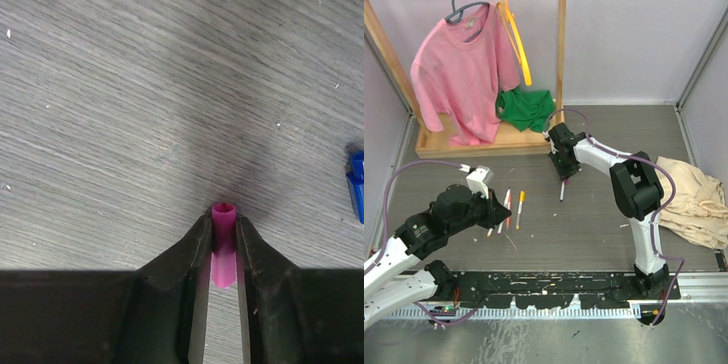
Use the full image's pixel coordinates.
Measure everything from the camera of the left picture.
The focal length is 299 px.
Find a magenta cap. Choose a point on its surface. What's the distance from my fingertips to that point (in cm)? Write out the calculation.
Where the fingertips would meet: at (223, 221), depth ≈ 14.9 cm
Magenta cap: at (225, 216), depth ≈ 13.5 cm
Ahead = object depth - fingertip depth = 13.5 - 14.9 = -1.4 cm
Right of the fingertips ≈ 0.1 cm
Down from the fingertips ≈ -0.4 cm
Distance = sqrt(ahead^2 + right^2 + down^2) = sqrt((-1.4)^2 + 0.1^2 + (-0.4)^2) = 1.5 cm
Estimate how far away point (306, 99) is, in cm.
12.0
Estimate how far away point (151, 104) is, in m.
0.122
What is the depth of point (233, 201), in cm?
14.5
